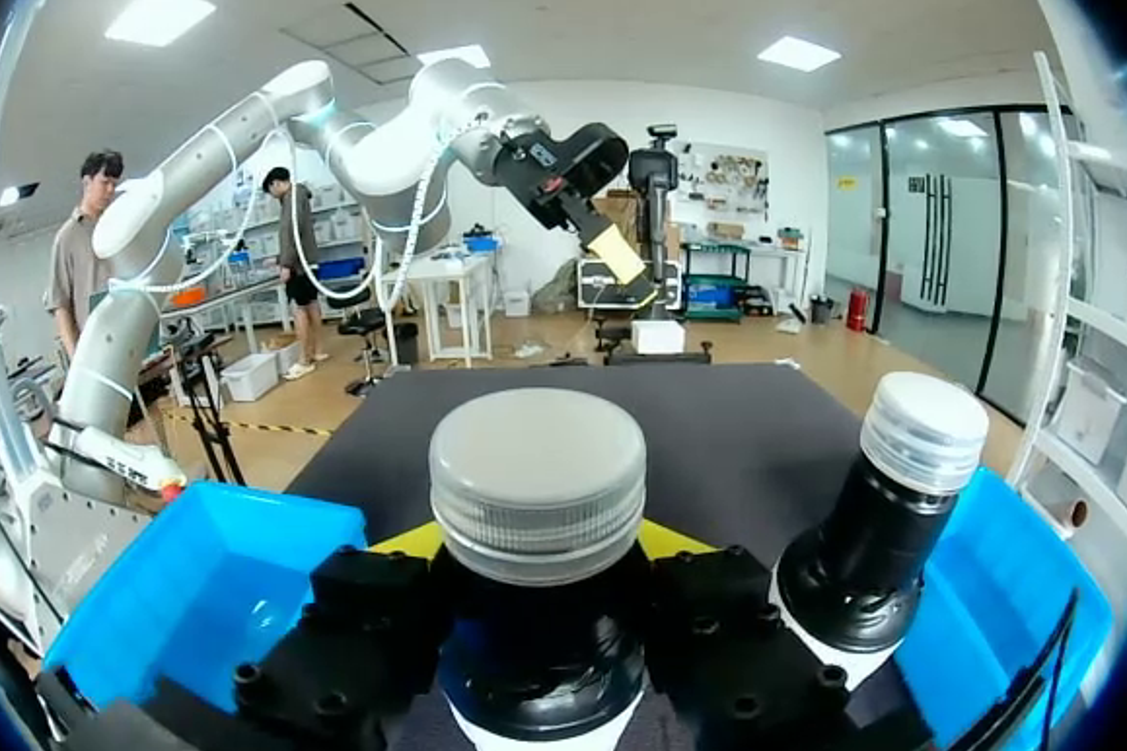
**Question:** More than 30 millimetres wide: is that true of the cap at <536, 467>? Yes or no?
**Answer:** Yes.

